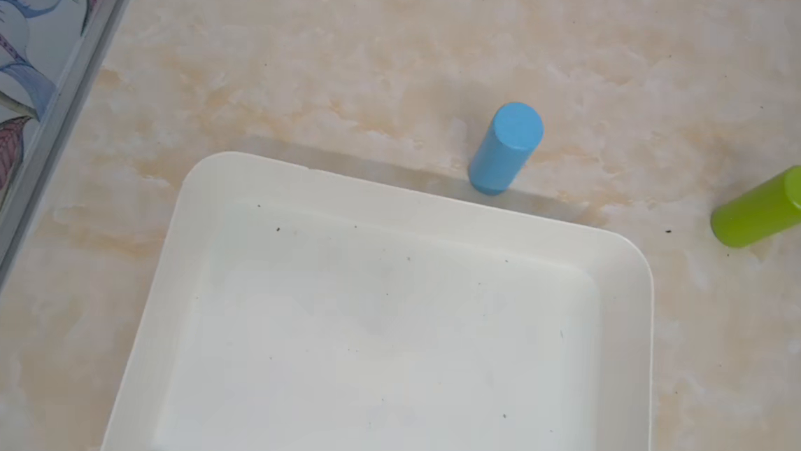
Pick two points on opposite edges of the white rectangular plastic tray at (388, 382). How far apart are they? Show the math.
Real span ~ 27.5 cm
Opposite edges: (137, 331), (650, 430)
Span in pixels = sqrt((650 - 137)**2 + (430 - 331)**2) = 522 px
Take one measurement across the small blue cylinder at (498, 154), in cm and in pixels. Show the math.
Real span ~ 5.9 cm
Opposite edges: (475, 187), (532, 107)
Span in pixels = sqrt((532 - 475)**2 + (187 - 107)**2) = 98 px
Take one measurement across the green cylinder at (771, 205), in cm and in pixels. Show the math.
Real span ~ 2.9 cm
Opposite edges: (762, 183), (781, 230)
Span in pixels = sqrt((781 - 762)**2 + (230 - 183)**2) = 51 px
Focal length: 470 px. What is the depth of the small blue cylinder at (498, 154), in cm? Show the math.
Depth = focal length * real span / span in pixels = 470 * 5.9 / 98 = 28.3 cm
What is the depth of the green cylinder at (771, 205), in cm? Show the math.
Depth = focal length * real span / span in pixels = 470 * 2.9 / 51 = 26.7 cm
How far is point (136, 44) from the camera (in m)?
0.333
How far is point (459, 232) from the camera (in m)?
0.298
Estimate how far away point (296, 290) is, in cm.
29.1
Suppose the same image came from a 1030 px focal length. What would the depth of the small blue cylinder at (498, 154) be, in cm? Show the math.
Depth = focal length * real span / span in pixels = 1030 * 5.9 / 98 = 62.0 cm
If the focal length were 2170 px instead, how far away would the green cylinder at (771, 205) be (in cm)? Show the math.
Depth = focal length * real span / span in pixels = 2170 * 2.9 / 51 = 123.4 cm
